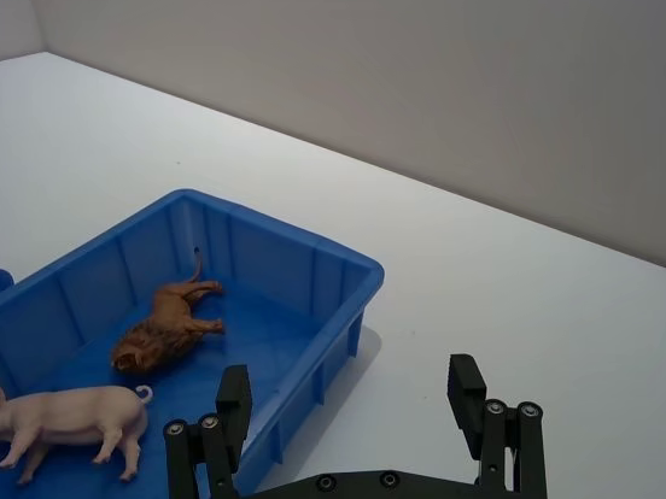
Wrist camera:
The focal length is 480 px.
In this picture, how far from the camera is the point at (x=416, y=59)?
roughly 20.2 in
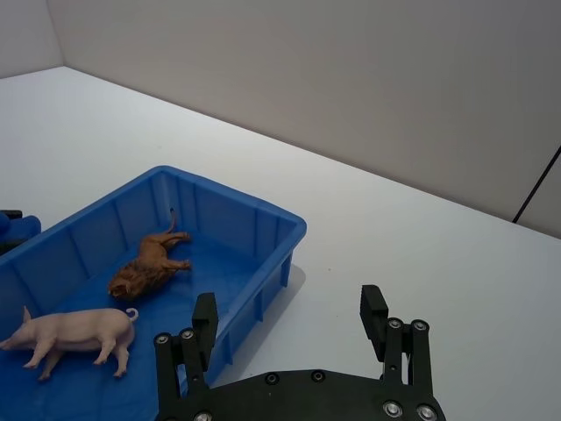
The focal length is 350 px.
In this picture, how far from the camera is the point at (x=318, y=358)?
roughly 11.1 in
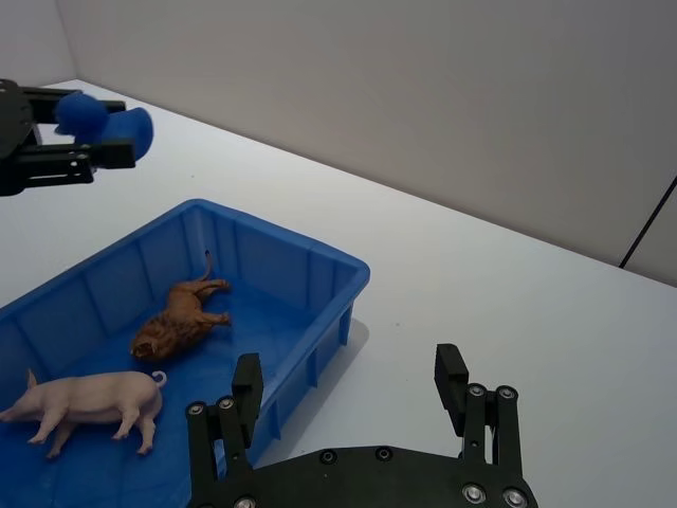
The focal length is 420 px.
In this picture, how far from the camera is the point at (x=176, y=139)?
roughly 24.6 in
